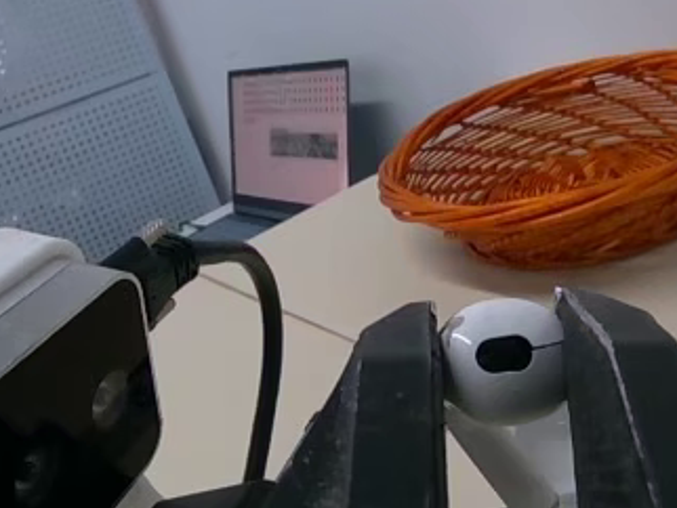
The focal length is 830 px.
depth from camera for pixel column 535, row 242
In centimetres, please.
48.8 centimetres.
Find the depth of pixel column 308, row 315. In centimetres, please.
54.6 centimetres.
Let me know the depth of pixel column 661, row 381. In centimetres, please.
7.2 centimetres.
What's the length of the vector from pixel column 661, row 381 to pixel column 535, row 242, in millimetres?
427 millimetres.
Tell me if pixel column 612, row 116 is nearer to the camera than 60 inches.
Yes.
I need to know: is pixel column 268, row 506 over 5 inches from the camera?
No.
